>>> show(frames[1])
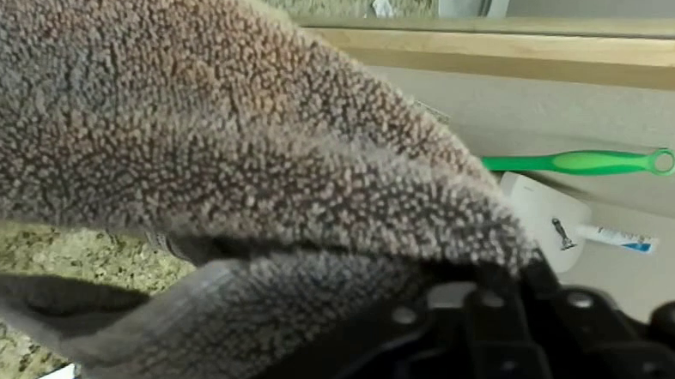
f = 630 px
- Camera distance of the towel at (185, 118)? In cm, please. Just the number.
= 15.2
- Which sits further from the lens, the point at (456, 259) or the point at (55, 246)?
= point at (55, 246)
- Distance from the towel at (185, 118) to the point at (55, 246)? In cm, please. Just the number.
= 51.2
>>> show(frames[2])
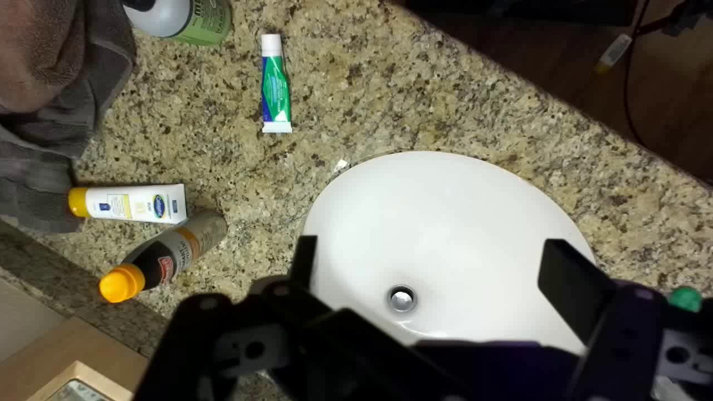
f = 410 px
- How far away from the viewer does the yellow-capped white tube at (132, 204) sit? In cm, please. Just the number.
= 56.0
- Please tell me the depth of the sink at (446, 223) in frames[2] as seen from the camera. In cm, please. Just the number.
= 53.5
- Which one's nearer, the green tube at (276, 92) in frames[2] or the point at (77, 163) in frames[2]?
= green tube at (276, 92) in frames[2]
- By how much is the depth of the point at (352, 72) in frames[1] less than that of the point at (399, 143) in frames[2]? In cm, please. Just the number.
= 35.9
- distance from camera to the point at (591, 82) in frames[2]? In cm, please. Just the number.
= 119.6
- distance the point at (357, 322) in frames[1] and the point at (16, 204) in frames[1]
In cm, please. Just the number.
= 8.7
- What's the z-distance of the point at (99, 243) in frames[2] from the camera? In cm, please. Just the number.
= 62.5
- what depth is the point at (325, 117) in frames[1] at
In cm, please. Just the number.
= 15.2
